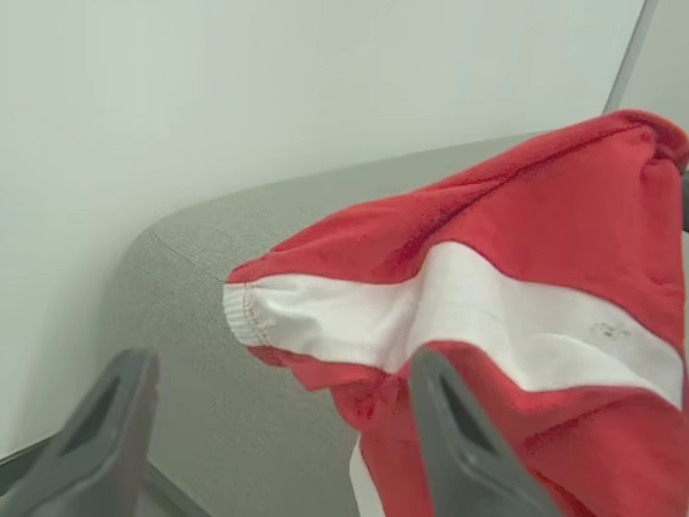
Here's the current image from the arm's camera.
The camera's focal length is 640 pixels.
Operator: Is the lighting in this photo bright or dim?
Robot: Bright and fairly even
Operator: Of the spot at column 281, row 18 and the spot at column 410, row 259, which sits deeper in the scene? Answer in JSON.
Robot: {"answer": "spot at column 281, row 18"}
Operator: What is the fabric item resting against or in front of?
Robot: It is in front of a grey, textured padded surface that looks like a couch or seat.
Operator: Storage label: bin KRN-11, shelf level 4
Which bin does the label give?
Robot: KRN-11
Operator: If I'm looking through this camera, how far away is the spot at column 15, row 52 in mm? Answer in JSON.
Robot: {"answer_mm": 501}
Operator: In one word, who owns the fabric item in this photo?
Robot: Unknown
